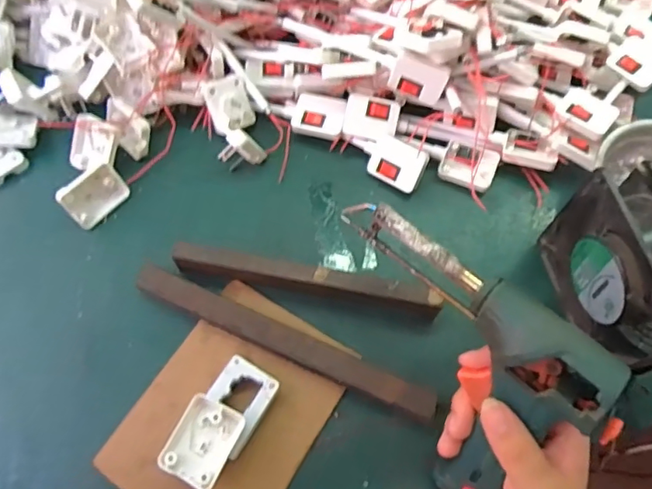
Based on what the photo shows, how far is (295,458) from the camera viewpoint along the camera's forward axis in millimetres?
371

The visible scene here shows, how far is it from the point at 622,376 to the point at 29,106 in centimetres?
48.9

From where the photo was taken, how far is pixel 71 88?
0.468m

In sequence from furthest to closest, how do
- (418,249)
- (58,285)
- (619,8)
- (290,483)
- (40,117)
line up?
(619,8) → (40,117) → (58,285) → (290,483) → (418,249)

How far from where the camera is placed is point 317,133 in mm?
474

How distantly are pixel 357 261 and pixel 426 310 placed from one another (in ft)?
0.222

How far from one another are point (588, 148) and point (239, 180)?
1.020 feet

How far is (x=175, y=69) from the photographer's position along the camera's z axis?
463 millimetres

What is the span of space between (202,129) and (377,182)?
166 mm

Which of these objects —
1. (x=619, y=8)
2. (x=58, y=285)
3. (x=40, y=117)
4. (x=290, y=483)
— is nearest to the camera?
(x=290, y=483)

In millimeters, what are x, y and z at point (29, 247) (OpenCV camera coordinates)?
(-236, 1, 429)

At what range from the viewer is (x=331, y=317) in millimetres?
433

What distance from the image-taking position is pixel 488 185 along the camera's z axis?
468 mm

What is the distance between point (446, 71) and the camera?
424mm

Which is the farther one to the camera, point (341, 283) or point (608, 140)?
point (608, 140)

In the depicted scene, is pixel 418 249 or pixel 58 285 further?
pixel 58 285

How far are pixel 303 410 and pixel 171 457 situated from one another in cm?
9.2

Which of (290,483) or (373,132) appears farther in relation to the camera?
(373,132)

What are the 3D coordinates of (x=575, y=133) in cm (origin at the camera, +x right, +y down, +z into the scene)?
(22.2, -9.9, 45.4)

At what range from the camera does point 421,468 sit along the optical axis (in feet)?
1.203

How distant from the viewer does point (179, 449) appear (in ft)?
1.144

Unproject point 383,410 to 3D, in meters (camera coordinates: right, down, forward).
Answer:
(0.041, 0.116, 0.386)

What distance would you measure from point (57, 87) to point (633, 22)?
22.47 inches
